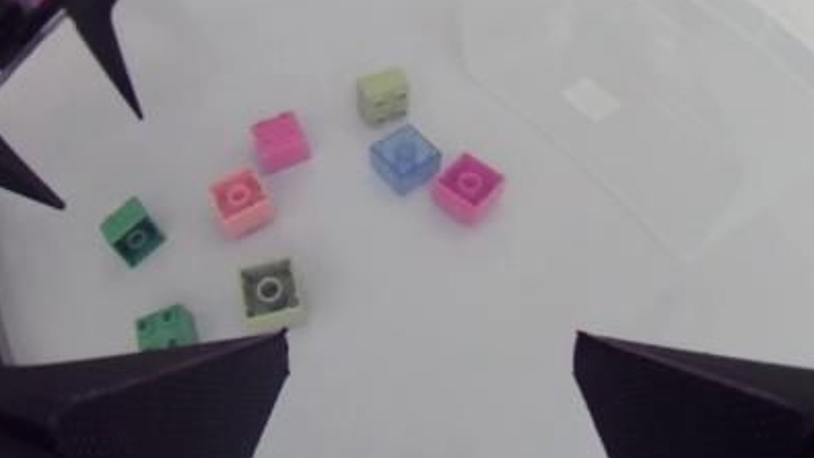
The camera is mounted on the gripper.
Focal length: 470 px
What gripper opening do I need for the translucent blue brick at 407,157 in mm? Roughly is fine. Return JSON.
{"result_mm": 36}
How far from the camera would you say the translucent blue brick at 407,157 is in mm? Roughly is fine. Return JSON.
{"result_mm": 283}
